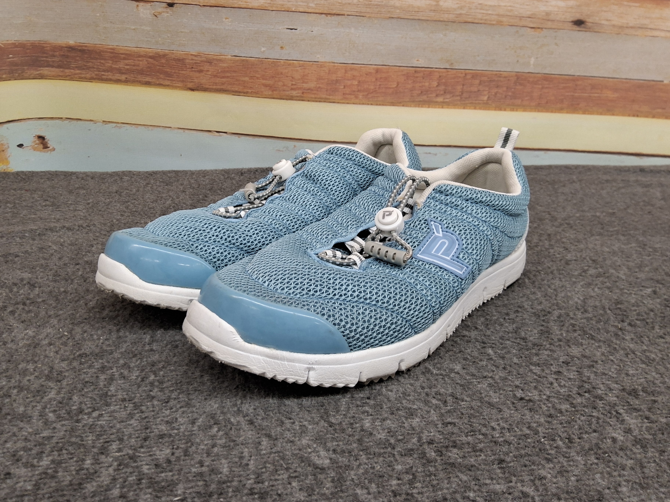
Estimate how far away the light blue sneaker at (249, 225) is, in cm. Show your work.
Opposite edges: (103, 288), (415, 153)
Physical size across the view ≈ 25.8 cm
Size in pixels = sqrt((415 - 103)^2 + (288 - 153)^2) = 340 px
Focal length ≈ 480 px
Depth = focal length * physical size / size in pixels = 480 * 25.8 / 340 = 36.4 cm
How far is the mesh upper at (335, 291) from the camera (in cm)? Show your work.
Opposite edges: (245, 341), (527, 181)
Physical size across the view ≈ 20.2 cm
Size in pixels = sqrt((527 - 245)^2 + (341 - 181)^2) = 324 px
Depth = focal length * physical size / size in pixels = 480 * 20.2 / 324 = 29.9 cm
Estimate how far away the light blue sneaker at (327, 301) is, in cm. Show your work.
Opposite edges: (183, 332), (516, 134)
Physical size across the view ≈ 23.7 cm
Size in pixels = sqrt((516 - 183)^2 + (332 - 134)^2) = 387 px
Depth = focal length * physical size / size in pixels = 480 * 23.7 / 387 = 29.4 cm
